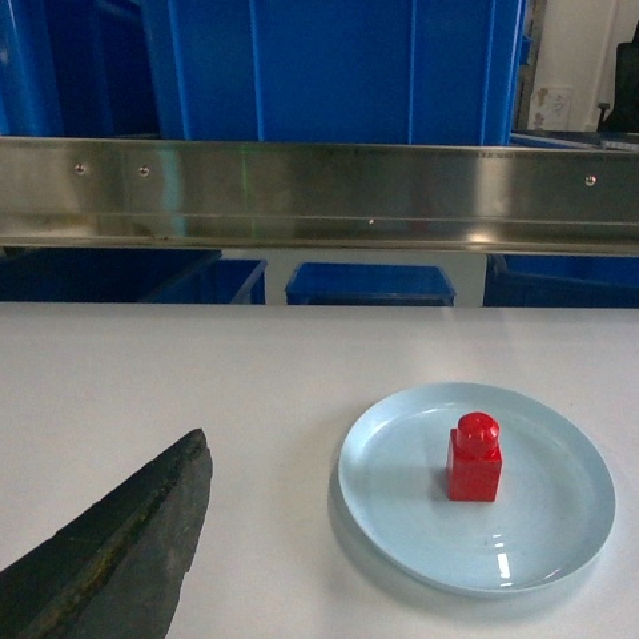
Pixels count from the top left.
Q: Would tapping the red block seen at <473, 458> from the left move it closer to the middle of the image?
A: no
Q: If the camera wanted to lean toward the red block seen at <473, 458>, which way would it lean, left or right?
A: right
